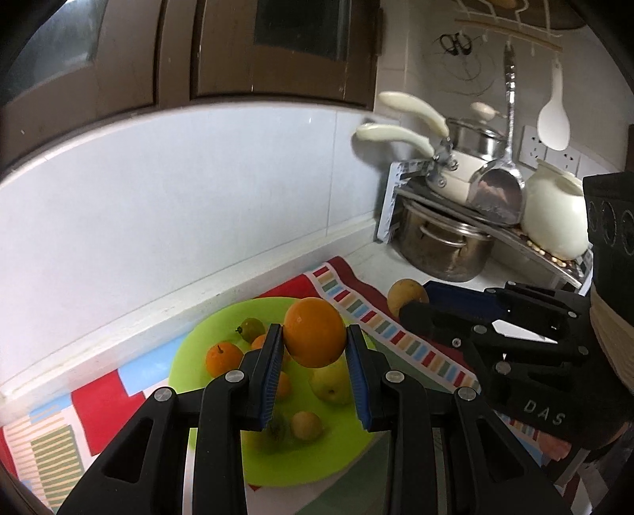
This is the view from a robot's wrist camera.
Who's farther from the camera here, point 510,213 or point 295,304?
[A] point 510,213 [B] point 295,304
[A]
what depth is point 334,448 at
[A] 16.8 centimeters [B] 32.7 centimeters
[A]
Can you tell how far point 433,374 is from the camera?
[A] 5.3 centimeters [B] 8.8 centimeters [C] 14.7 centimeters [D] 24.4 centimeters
[D]
